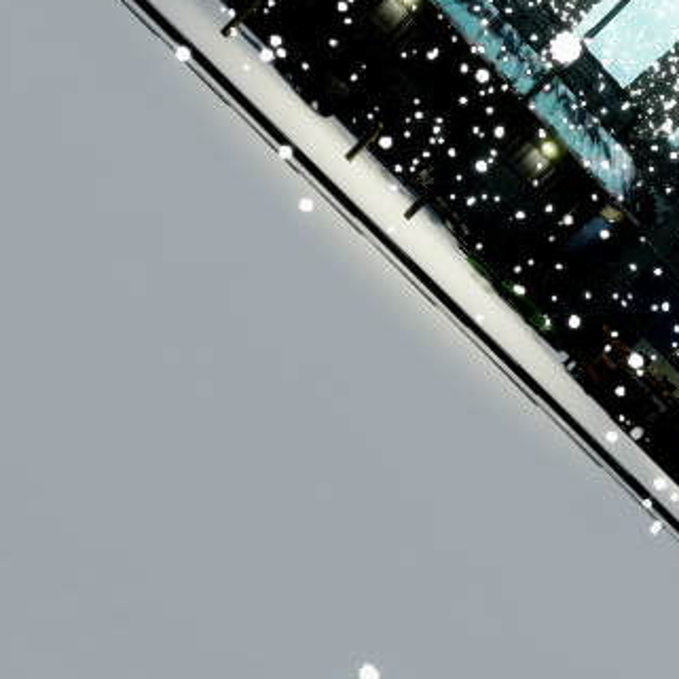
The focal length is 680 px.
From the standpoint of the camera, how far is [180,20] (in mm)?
12606

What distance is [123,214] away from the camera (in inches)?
207

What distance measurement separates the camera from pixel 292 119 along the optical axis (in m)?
14.2

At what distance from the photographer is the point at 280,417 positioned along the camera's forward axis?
4.76 meters

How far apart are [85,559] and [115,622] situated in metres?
0.26

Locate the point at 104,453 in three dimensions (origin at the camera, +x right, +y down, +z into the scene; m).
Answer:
(-1.02, 0.48, 3.29)

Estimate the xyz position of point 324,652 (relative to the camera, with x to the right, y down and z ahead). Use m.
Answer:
(-0.04, 1.44, 3.40)

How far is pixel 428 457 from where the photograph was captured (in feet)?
20.7

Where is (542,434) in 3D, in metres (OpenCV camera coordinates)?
(3.40, 1.54, 11.07)

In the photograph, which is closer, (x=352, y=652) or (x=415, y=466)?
(x=352, y=652)

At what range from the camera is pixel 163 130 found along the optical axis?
25.0 feet

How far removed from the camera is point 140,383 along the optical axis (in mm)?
3867

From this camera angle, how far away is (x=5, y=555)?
2592 mm

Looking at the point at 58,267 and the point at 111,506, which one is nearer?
the point at 111,506

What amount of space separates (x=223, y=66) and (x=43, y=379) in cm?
1039

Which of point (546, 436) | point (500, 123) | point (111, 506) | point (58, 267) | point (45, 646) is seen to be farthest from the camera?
point (500, 123)

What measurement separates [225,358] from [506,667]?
108 inches

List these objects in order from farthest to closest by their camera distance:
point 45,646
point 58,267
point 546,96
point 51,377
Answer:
point 546,96
point 58,267
point 51,377
point 45,646

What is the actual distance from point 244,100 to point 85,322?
8933 mm

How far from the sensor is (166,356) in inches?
167

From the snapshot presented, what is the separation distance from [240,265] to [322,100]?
49.8 feet

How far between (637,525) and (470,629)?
27.2ft

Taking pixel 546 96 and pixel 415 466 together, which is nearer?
pixel 415 466
